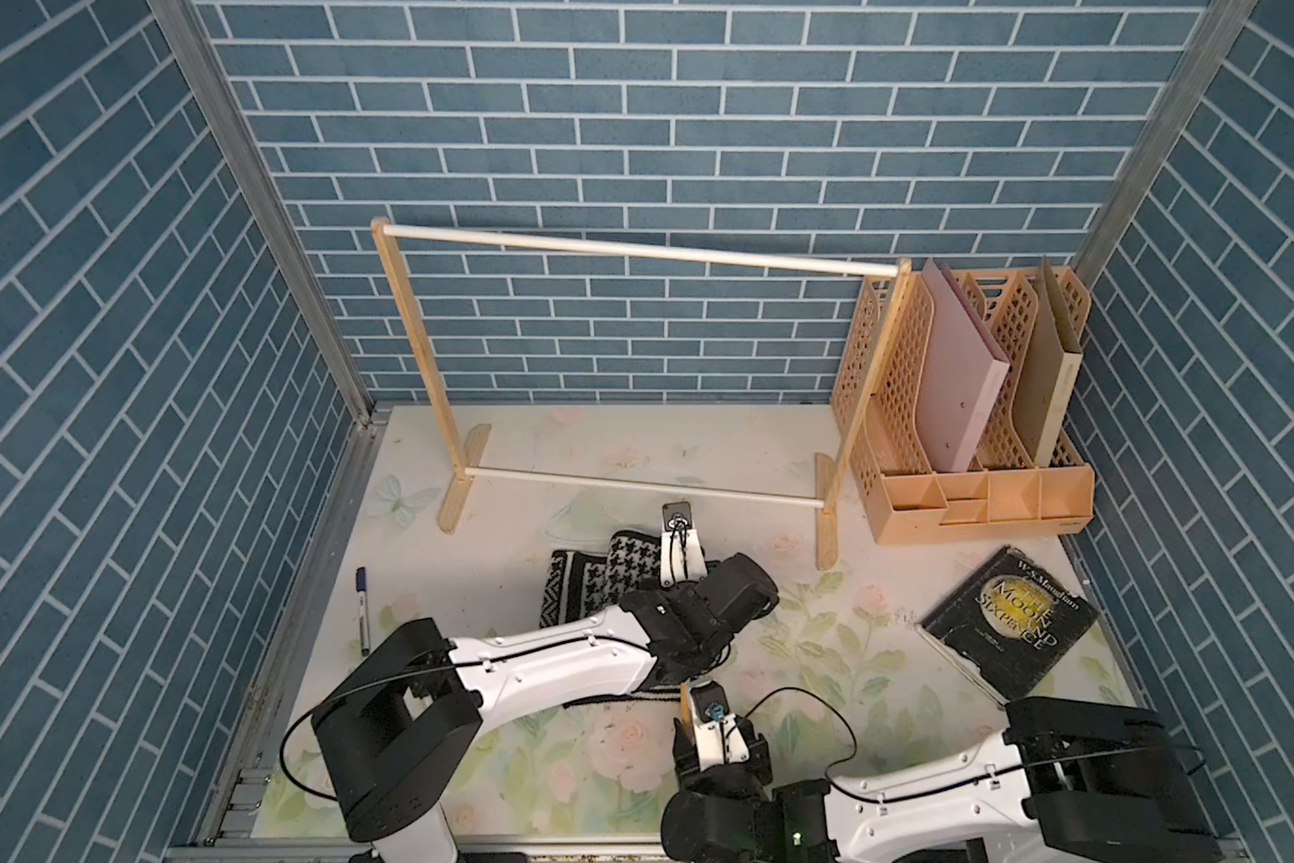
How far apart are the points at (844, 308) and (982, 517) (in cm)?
39.1
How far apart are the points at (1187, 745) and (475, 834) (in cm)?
89.4
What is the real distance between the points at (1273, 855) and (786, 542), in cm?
64.5
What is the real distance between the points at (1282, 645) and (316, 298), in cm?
133.0
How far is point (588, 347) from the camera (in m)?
1.18
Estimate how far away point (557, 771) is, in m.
0.84
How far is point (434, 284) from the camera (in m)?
1.06
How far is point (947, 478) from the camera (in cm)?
102.9
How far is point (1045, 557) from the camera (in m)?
1.04
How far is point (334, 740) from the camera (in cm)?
46.8
